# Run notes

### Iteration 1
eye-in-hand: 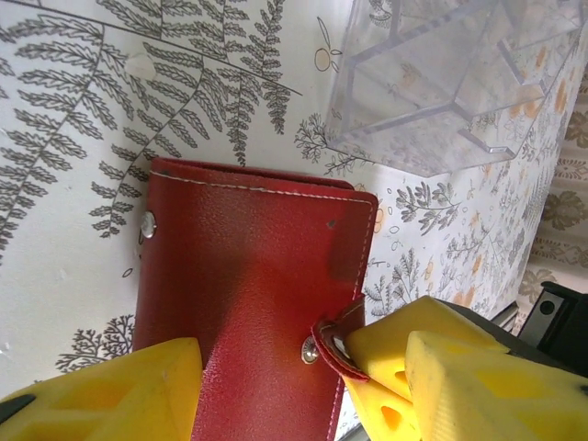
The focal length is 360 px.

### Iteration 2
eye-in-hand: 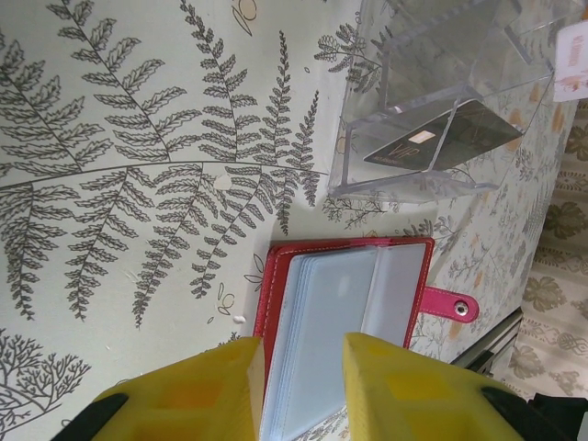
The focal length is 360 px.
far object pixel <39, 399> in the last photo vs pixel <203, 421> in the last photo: pixel <39, 399> in the last photo
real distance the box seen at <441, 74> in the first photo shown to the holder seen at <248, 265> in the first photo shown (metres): 0.17
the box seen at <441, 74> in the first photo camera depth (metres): 0.20
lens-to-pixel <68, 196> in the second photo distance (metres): 0.09
